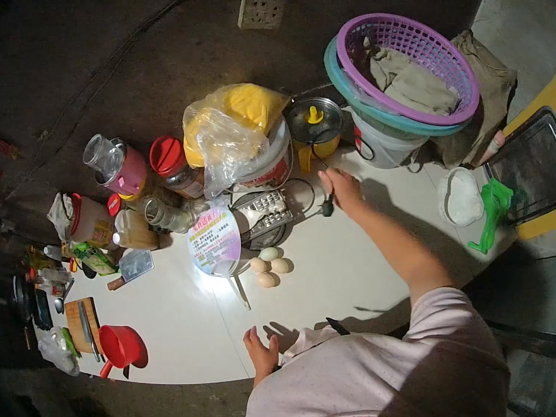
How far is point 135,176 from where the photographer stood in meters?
0.57

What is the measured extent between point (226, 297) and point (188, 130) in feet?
1.55

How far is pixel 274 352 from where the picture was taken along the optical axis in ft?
1.53

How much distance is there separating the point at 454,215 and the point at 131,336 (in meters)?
1.19

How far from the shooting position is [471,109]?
0.941 feet

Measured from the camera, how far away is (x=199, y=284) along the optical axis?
2.164ft

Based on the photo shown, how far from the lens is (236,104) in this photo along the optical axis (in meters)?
0.48

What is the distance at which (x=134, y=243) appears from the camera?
0.62m

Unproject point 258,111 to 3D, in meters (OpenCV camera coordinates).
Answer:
(-0.046, -0.214, 0.473)

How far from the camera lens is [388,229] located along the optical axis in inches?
15.02

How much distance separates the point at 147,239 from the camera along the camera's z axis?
678 mm

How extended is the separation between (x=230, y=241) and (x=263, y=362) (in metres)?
0.33

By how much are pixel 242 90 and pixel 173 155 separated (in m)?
0.25

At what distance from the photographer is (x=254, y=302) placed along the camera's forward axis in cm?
62.2

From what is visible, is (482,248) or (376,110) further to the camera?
(482,248)

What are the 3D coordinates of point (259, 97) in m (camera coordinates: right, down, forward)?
(-0.046, -0.249, 0.471)

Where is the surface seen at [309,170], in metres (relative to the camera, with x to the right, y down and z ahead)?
(0.090, -0.108, 0.643)

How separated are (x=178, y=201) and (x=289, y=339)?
558 mm

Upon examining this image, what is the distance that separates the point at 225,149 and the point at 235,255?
288 mm

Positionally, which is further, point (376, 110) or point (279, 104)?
point (279, 104)
